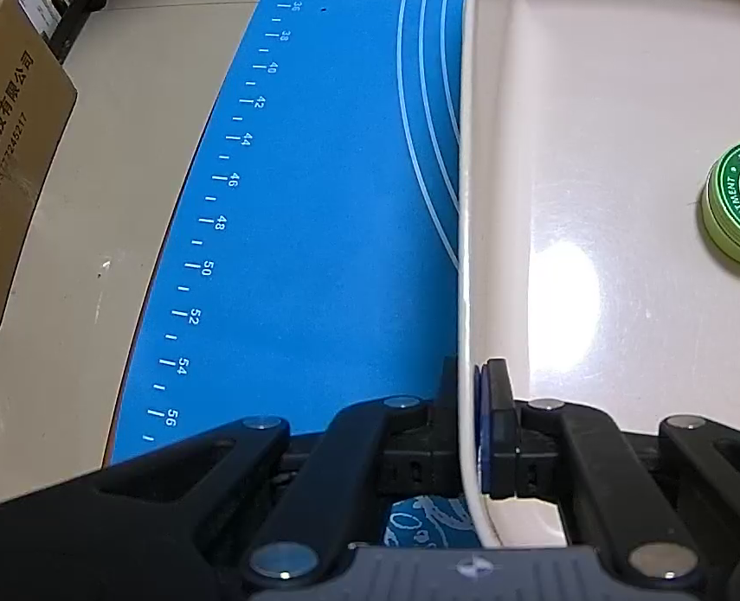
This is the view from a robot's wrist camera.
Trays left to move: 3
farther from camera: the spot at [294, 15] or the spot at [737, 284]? The spot at [294, 15], I'd say.
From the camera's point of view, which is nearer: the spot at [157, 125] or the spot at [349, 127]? The spot at [349, 127] is the nearer one.
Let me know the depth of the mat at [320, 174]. Its depth is about 25.9 centimeters.
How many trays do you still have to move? I still have 3 trays to move.
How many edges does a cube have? 12 edges
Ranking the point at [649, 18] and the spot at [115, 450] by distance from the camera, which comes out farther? My answer is the point at [649, 18].
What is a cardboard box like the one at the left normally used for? Packing and shipping goods
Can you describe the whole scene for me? A shiny white tray fills the right side of the view, with a round green and yellow-green tin in it, and your gripper's jaws are at the tray's edge. Beside the tray is a blue mat with white ruler markings and curved lines. At the left there is a beige floor with part of a brown cardboard box on it.
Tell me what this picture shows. Your black gripper is closed around the edge of a white tray that sits over a blue mat, with a round green tin at the right.
